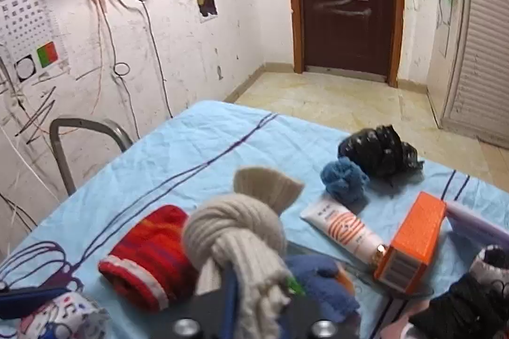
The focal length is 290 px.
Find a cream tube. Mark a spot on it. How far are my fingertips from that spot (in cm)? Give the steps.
Where the fingertips would meet: pixel (255, 285), depth: about 12.9 cm
Cream tube: pixel (342, 228), depth: about 19.1 cm
Ahead = object depth - fingertip depth = 19.1 - 12.9 = 6.2 cm
Right of the fingertips: about 6.0 cm
Down from the fingertips: about -2.1 cm
Total distance = sqrt(ahead^2 + right^2 + down^2) = sqrt(6.2^2 + 6.0^2 + (-2.1)^2) = 8.9 cm
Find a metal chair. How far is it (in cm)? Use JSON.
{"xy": [57, 147], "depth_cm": 52.9}
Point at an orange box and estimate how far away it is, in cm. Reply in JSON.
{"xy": [412, 244], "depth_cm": 13.5}
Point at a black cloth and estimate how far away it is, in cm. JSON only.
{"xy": [468, 313], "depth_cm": 10.3}
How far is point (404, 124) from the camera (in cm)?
167.6
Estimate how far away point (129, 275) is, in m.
0.154
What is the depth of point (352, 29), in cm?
194.2
